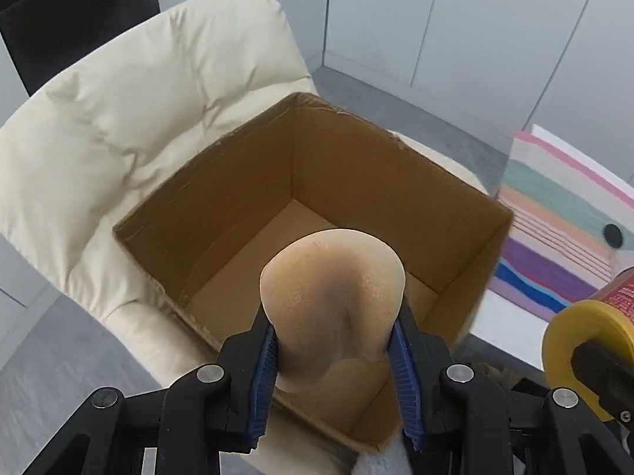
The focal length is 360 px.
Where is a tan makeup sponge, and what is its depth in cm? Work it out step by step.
Pixel: (332, 291)
Edge pixels: (268, 318), (403, 294)
Size in pixels = √((403 - 268)² + (318 - 294)²) = 137 px
Real size ≈ 4.0 cm
Depth = focal length × real size / size in pixels = 360 × 4.0 / 137 = 10.5 cm
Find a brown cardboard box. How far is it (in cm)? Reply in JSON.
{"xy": [305, 167], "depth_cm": 51.4}
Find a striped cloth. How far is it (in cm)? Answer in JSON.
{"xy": [562, 198], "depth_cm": 60.1}
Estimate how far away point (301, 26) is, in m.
1.242
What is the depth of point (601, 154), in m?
1.021
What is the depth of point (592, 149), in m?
1.037
